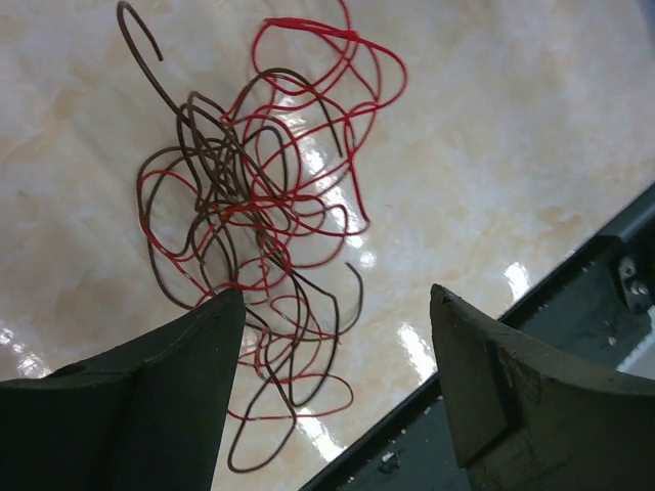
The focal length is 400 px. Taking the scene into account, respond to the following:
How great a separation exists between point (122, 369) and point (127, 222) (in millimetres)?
133

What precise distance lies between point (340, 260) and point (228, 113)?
0.336 ft

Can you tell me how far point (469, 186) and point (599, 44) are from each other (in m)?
0.16

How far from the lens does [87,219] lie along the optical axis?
0.18m

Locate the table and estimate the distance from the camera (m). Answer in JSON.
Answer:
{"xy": [532, 133], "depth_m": 0.285}

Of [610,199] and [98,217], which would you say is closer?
[98,217]

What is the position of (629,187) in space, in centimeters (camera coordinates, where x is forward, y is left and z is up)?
(34.1, -25.6, 5.0)

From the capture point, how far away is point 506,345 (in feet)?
0.29

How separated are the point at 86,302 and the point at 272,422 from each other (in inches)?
4.91

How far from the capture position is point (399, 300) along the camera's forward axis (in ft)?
0.86

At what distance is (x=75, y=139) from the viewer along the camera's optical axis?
0.18m

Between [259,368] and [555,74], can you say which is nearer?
[259,368]

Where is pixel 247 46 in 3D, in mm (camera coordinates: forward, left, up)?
(198, 43, 100)

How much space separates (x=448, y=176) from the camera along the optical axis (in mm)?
261

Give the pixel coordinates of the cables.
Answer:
[256,225]

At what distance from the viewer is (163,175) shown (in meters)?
0.19

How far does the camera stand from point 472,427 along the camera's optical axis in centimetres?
10.1

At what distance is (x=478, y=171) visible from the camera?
271 mm
